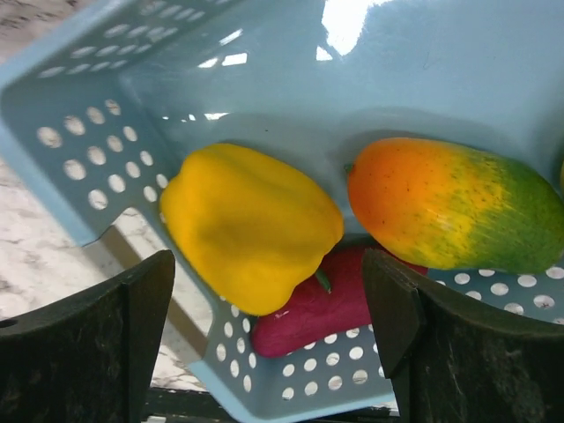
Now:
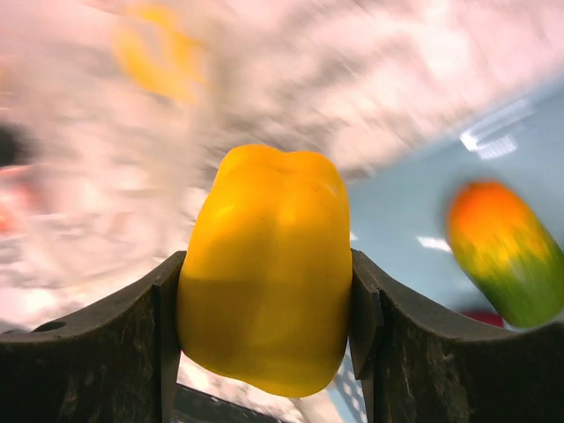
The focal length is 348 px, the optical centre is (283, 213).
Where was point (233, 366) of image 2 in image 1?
moved
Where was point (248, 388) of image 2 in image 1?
hidden
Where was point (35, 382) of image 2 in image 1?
on the gripper
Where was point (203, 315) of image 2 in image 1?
moved
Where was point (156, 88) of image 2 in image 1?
out of view
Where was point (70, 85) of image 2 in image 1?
out of view
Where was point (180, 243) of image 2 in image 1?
out of view
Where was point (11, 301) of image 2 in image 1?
out of view
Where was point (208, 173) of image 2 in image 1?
out of view
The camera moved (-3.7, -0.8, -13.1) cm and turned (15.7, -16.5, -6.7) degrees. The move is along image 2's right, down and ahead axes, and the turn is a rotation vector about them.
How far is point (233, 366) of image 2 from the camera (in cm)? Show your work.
Same point in image 1: it moved, so can't triangulate
Depth ≈ 10.7 cm
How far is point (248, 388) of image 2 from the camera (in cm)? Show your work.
Same point in image 1: hidden, so can't triangulate
Depth ≈ 42.7 cm
